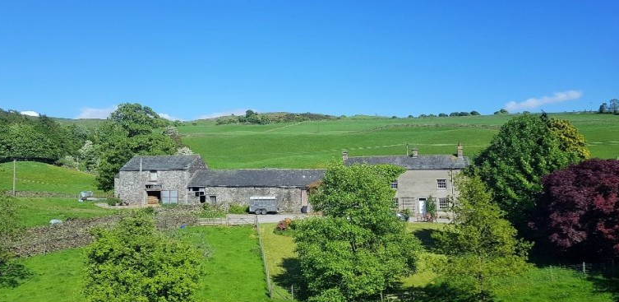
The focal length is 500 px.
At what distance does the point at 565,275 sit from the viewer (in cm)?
2930

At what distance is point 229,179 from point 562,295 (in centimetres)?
4182

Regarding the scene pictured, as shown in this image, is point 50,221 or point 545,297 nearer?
point 545,297

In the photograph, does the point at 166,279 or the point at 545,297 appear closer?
the point at 166,279

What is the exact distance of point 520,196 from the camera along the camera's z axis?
123ft

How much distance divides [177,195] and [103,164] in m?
15.1

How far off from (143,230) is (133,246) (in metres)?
0.75

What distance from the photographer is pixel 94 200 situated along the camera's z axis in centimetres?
6578

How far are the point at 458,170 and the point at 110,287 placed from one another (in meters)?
42.9

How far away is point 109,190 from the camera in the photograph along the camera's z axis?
244 feet

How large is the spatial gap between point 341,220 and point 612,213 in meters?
15.4

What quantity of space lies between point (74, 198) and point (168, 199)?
13467mm

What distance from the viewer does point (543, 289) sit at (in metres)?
28.1

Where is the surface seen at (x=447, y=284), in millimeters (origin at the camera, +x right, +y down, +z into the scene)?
(8099, 7813, 29361)

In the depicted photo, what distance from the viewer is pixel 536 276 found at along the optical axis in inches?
1172

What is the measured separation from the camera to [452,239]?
88.9 feet

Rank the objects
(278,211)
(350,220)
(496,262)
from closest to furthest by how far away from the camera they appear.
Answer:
(496,262)
(350,220)
(278,211)

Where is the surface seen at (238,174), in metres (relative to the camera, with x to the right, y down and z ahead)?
(-8.78, 2.87, 62.51)

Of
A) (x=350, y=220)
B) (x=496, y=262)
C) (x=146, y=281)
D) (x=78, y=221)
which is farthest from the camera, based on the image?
(x=78, y=221)

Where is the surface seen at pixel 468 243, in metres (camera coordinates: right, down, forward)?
(8.41, 4.88, 26.54)

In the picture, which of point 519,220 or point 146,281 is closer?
point 146,281

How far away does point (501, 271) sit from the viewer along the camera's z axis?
83.7 ft

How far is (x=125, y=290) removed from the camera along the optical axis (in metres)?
19.8
